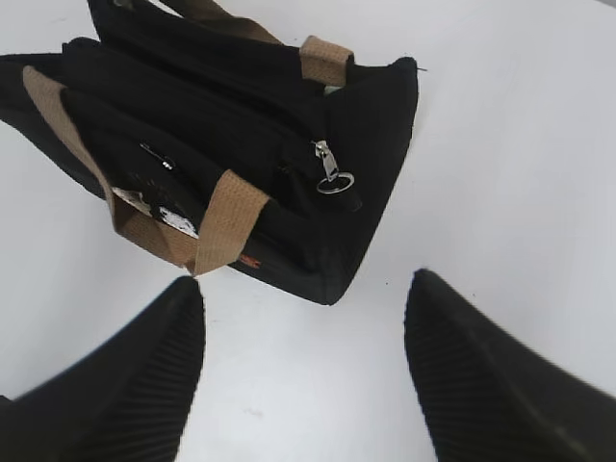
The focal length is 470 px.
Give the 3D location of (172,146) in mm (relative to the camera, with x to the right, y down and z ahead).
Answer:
(-69, -33, 237)

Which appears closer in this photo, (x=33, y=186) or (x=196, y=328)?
(x=196, y=328)

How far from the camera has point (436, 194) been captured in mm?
411

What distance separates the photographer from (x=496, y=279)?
39.6 centimetres

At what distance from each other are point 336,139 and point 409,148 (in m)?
0.178

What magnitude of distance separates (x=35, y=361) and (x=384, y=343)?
1.028 feet

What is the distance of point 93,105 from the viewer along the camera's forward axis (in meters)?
0.238

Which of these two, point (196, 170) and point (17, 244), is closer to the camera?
point (196, 170)

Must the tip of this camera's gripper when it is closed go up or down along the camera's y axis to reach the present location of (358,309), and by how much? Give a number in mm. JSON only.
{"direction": "down", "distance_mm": 57}

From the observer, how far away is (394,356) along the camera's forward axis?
395 millimetres

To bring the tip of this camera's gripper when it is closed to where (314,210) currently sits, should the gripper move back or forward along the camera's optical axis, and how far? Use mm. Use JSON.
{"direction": "forward", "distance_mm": 129}

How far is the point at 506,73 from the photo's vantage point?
42.2 centimetres

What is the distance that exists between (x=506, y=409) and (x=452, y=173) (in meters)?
0.364

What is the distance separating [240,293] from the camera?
16.41 inches

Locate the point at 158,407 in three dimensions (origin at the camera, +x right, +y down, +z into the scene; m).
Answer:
(-0.028, 0.036, 0.087)

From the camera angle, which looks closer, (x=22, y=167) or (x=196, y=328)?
(x=196, y=328)

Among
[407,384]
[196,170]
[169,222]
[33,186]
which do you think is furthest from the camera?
[33,186]

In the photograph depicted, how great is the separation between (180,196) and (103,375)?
0.198 metres

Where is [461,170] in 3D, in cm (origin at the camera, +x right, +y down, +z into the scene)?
(13.2, -3.7, 41.2)

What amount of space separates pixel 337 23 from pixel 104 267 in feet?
1.025

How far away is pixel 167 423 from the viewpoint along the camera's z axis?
3.68 inches

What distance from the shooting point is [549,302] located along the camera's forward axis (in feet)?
1.275

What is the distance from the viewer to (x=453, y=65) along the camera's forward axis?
42.8 cm

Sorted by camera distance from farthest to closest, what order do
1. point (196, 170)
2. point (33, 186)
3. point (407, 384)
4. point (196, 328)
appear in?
point (33, 186) → point (407, 384) → point (196, 170) → point (196, 328)

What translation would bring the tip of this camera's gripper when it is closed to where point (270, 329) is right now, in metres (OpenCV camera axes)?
(-0.033, 0.075, 0.288)

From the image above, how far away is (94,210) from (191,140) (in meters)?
0.248

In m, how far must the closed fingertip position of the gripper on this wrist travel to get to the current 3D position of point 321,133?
0.136
